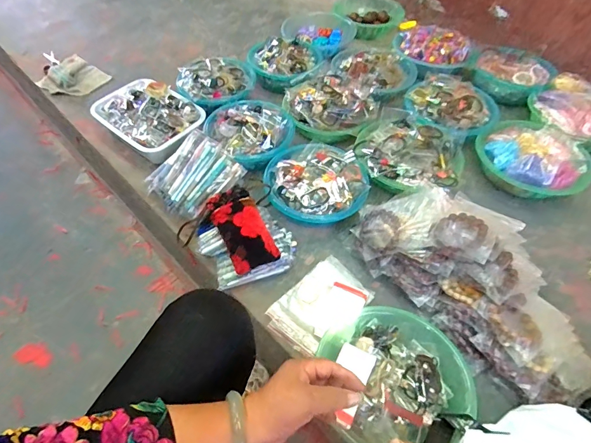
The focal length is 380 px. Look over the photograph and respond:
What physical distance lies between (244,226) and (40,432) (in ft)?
1.620

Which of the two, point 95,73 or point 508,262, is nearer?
point 508,262

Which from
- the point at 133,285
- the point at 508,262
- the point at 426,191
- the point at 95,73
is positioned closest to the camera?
the point at 508,262

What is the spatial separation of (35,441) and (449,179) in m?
0.868

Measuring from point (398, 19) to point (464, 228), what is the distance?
1018mm

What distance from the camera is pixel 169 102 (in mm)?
980

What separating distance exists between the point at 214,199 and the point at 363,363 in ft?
1.372

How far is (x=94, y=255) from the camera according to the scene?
3.270 feet

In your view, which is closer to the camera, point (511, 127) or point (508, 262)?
point (508, 262)

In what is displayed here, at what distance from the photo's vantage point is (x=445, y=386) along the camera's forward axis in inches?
25.50

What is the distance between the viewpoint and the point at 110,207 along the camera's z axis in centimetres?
108.3

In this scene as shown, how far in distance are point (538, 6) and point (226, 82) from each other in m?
0.923

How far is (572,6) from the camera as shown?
1.179 meters

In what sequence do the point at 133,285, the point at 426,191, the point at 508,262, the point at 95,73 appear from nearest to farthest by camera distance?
the point at 508,262
the point at 426,191
the point at 133,285
the point at 95,73

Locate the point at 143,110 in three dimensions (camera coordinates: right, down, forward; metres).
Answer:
(-0.405, -0.293, 0.962)

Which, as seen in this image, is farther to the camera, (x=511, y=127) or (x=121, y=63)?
(x=121, y=63)

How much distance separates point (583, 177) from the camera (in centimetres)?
93.8

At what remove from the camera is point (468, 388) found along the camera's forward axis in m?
0.630

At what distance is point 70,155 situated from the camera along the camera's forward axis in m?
1.189

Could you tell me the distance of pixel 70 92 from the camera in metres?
1.102

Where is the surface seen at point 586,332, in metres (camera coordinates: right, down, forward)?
(0.546, 0.213, 0.813)

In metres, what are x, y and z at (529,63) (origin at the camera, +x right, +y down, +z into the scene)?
(0.654, -0.450, 1.210)

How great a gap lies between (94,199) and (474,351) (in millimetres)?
1051
